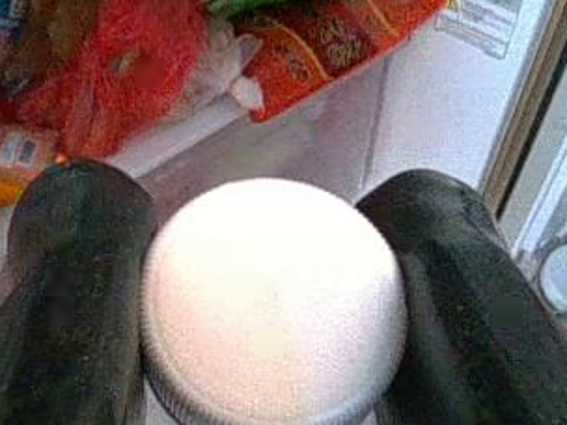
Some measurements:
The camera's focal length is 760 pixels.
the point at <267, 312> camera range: 7.6 centimeters
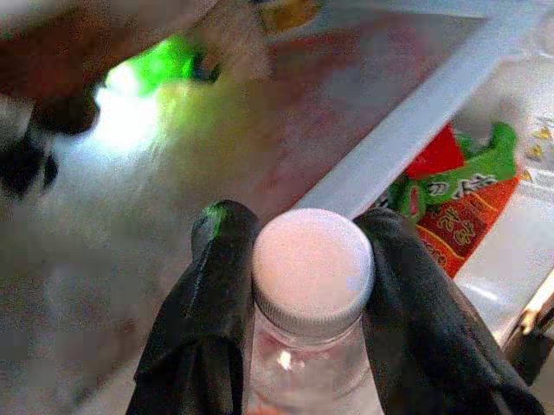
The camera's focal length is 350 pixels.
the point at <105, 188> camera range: 27.9 centimeters
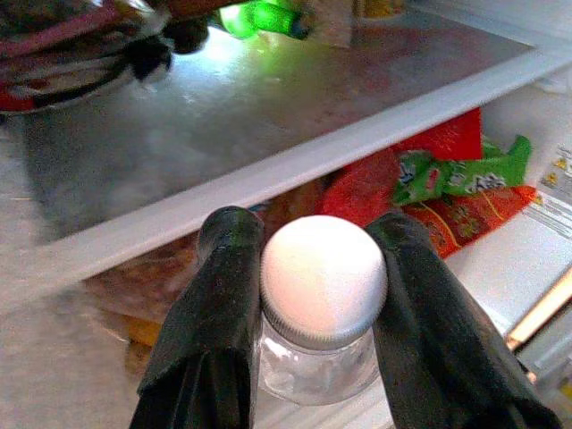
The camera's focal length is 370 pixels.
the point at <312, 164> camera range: 28.2 centimeters
